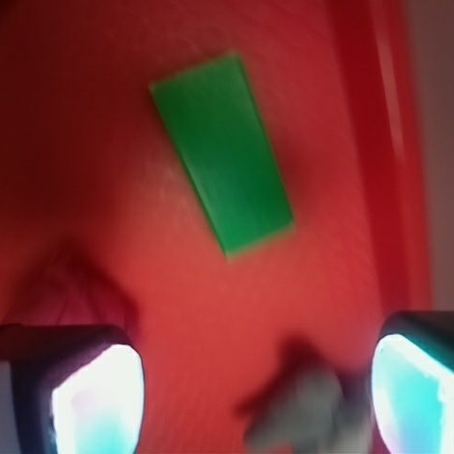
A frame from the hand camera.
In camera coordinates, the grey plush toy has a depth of 15.6 centimeters.
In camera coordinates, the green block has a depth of 11.0 centimeters.
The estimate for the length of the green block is 7.0 centimeters.
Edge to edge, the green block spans 3.4 centimeters.
